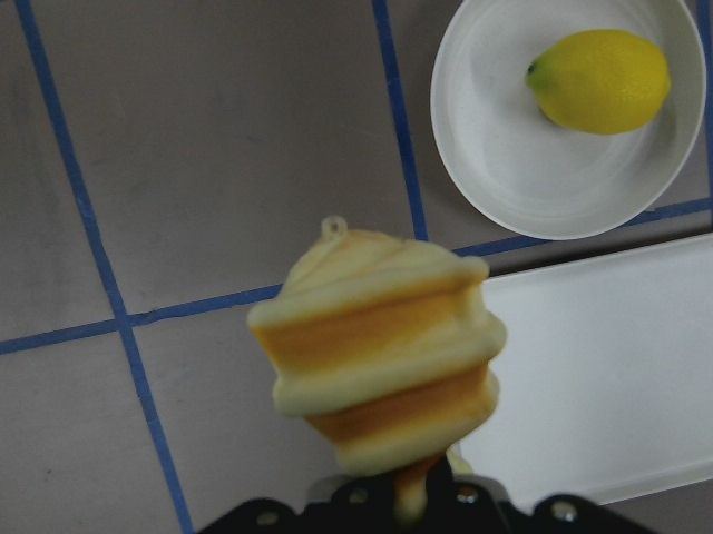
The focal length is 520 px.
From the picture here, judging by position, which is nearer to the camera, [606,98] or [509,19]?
[606,98]

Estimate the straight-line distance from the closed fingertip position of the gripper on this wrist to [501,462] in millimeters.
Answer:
328

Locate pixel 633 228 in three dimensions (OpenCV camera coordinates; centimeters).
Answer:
(22.0, -3.1, 41.4)

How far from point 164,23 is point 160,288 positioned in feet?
0.622

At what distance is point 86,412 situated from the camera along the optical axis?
41.2cm

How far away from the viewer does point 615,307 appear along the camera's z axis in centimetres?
42.4

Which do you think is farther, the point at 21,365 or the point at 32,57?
the point at 21,365

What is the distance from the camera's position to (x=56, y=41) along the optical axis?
35.4 centimetres

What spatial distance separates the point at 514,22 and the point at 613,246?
189mm

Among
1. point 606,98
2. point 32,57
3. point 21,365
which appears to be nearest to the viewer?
point 606,98

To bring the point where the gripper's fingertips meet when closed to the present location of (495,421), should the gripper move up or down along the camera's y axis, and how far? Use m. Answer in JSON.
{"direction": "down", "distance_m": 0.073}

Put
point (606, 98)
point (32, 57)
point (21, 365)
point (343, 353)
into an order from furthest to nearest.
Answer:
point (21, 365), point (32, 57), point (606, 98), point (343, 353)

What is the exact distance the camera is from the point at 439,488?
11.9 cm

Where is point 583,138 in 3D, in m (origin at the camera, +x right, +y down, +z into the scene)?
(0.169, -0.097, 0.391)

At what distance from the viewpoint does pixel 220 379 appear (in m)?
0.415

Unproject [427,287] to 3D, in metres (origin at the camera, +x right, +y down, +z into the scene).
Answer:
(0.015, 0.004, 0.112)

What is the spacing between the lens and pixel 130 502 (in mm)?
432

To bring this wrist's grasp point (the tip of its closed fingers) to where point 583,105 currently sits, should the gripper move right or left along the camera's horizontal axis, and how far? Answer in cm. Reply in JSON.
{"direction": "right", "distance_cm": 13.3}

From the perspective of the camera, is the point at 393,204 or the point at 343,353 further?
the point at 393,204

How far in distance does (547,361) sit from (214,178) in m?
0.303

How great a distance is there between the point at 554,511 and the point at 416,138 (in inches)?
12.48

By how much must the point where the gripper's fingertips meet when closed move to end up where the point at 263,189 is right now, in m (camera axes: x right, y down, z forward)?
(-0.083, -0.115, 0.226)

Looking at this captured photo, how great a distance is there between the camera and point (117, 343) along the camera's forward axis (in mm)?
403

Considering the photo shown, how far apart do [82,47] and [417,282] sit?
0.354 meters

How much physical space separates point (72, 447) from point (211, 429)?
0.366 feet

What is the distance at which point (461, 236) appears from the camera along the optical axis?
0.405 metres

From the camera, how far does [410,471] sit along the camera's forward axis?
0.402 feet
